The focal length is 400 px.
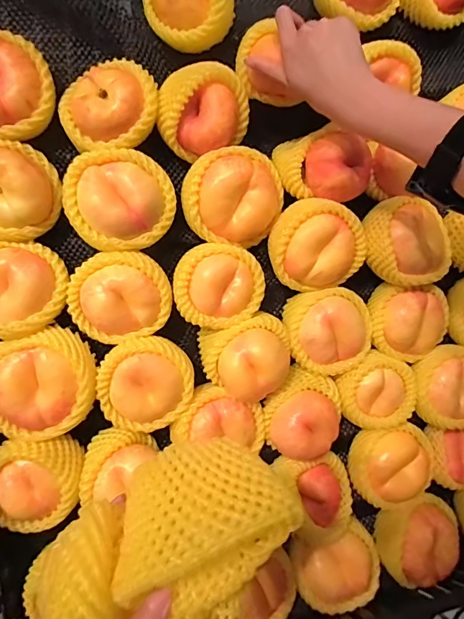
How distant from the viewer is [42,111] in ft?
1.33

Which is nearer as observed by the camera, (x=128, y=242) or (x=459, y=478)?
(x=128, y=242)

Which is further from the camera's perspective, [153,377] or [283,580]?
[283,580]

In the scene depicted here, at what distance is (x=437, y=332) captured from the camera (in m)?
0.50

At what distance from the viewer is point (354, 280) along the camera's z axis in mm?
543

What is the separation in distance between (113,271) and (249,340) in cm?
16.1

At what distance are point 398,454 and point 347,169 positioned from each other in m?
0.35

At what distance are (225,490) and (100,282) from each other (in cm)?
25.0

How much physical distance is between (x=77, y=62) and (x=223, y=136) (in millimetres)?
190

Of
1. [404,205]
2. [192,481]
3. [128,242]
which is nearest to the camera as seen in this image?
[192,481]

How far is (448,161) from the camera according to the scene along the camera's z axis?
0.30 meters

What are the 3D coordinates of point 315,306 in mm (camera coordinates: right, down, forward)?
(97, -4, 464)

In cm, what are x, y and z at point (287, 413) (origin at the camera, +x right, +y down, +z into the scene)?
(6.3, 11.7, 46.3)

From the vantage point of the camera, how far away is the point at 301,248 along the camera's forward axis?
17.32 inches

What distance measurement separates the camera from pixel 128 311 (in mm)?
424

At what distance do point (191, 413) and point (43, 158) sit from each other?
318 mm

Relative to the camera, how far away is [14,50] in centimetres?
38.6

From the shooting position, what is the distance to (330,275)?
453 mm

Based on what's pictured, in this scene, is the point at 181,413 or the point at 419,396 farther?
the point at 419,396

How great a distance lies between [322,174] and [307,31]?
13.4cm

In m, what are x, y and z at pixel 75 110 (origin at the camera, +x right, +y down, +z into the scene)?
(-0.158, -0.200, 0.397)

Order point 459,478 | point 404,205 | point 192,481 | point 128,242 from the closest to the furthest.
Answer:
point 192,481
point 128,242
point 404,205
point 459,478

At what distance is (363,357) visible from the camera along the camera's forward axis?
485 millimetres
